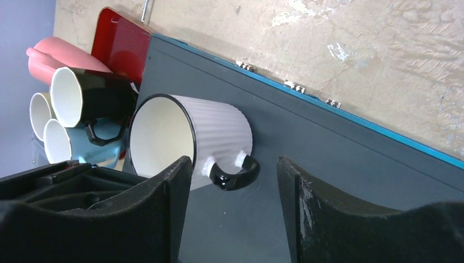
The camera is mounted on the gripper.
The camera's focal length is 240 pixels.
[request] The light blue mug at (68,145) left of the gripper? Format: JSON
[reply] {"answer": true}
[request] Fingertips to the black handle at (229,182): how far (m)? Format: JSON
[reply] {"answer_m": 0.037}
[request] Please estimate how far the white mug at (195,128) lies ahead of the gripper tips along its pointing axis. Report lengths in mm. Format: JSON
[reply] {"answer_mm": 39}
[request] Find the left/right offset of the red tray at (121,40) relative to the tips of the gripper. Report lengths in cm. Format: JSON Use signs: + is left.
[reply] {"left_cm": 20.4}
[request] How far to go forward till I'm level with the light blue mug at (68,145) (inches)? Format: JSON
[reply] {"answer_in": 5.0}
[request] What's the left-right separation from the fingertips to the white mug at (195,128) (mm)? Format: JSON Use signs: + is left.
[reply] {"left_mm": 30}
